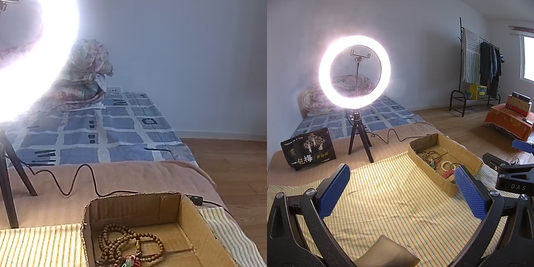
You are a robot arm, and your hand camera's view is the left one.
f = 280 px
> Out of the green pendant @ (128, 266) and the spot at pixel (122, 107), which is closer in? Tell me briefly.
The green pendant @ (128, 266) is the nearer one.
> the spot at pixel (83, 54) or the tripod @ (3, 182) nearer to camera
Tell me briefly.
The tripod @ (3, 182) is closer to the camera.
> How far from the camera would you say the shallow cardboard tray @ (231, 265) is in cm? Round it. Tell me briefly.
That's 32 centimetres.
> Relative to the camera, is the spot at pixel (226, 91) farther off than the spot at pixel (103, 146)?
yes
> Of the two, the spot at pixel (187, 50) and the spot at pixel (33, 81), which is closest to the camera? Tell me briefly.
Closer: the spot at pixel (33, 81)
